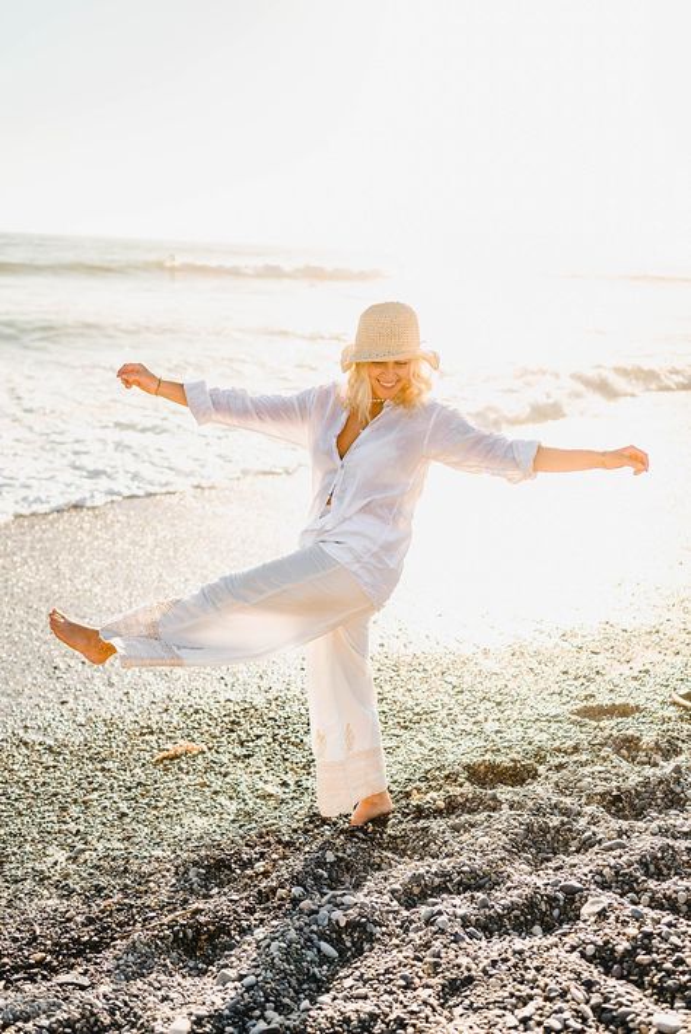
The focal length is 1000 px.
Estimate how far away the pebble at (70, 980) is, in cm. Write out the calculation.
Opposite edges: (54, 979), (90, 984)
True size ≈ 10.0 cm
Apparent size = √((90 − 54)² + (984 − 979)²) = 36 px
Depth = focal length × true size / apparent size = 1000 × 10.0 / 36 = 277.8 cm
